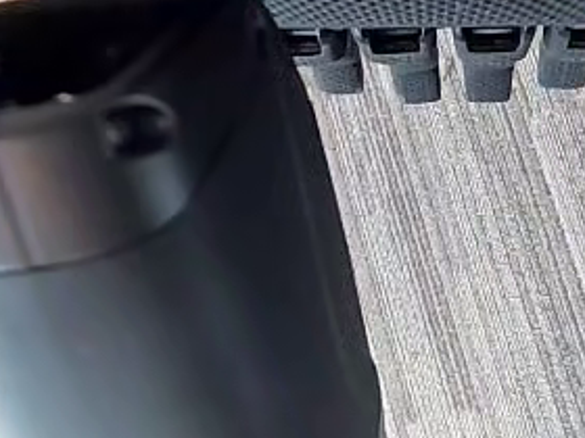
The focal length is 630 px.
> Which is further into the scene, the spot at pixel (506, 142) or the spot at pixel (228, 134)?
the spot at pixel (506, 142)
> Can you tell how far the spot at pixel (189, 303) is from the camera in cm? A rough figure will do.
5 cm
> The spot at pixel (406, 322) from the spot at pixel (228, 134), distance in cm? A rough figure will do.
66 cm
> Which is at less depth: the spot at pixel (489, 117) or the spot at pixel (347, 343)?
the spot at pixel (347, 343)
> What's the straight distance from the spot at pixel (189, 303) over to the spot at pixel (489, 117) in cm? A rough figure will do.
62 cm
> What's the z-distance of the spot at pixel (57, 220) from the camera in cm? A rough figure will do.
5 cm
